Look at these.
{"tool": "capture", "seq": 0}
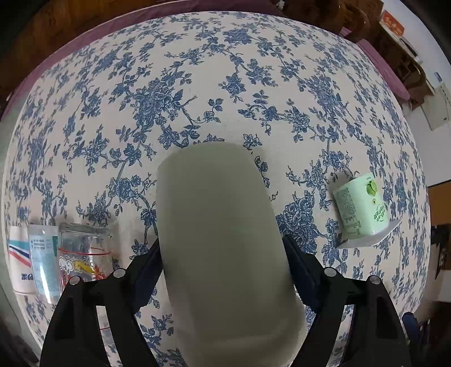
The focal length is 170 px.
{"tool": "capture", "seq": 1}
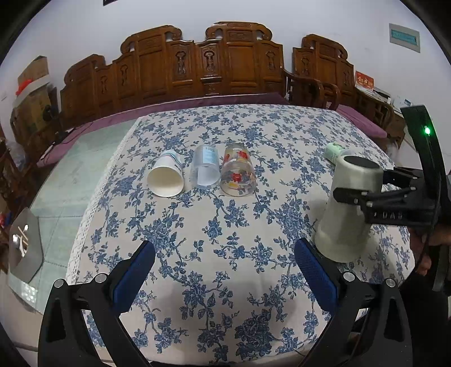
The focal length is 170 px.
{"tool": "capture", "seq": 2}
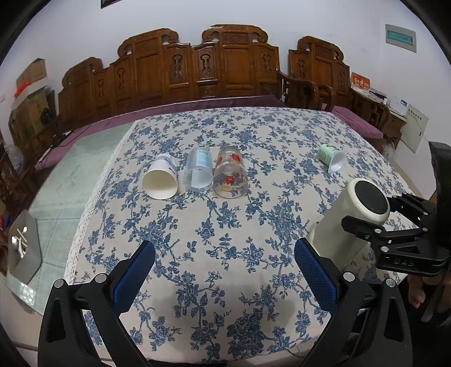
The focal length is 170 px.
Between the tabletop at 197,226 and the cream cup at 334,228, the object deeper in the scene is the tabletop.
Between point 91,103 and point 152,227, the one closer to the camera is point 152,227.
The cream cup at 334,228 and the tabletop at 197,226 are 8.4 in apart.
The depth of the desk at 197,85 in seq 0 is 6.9 in.
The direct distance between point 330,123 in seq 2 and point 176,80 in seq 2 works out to 44.3 in.
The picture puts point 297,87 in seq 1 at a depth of 37.4 in.
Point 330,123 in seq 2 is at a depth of 24.9 in.
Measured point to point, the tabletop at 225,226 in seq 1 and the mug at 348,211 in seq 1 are 7.4 in apart.
